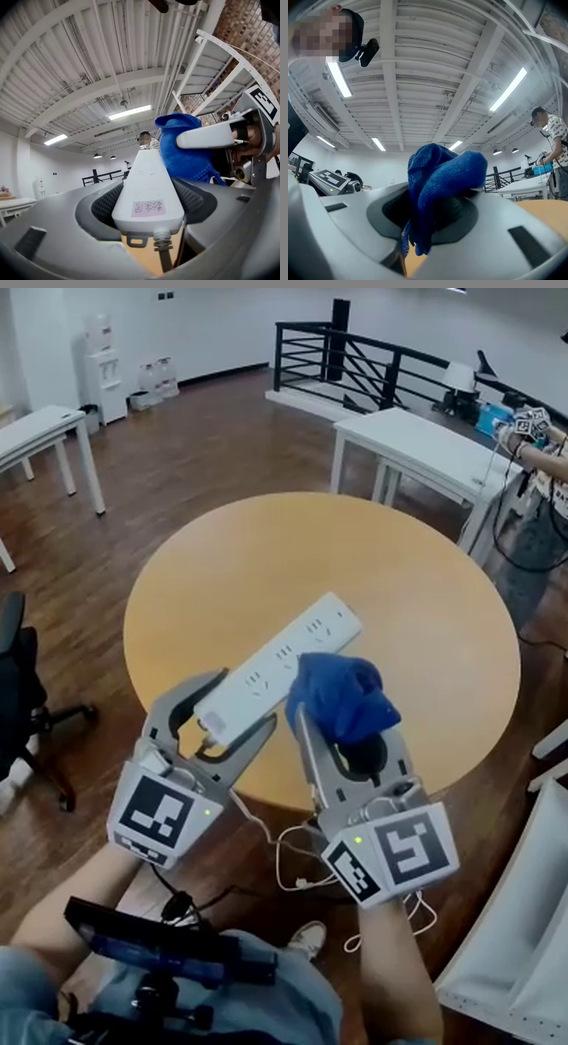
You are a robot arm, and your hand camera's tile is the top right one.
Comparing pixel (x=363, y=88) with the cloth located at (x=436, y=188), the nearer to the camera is the cloth located at (x=436, y=188).
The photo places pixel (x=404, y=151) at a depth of 401 cm.
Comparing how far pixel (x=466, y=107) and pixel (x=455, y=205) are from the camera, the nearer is pixel (x=455, y=205).
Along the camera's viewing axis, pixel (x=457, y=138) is 386 cm out.
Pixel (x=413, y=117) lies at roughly 251 cm from the camera.
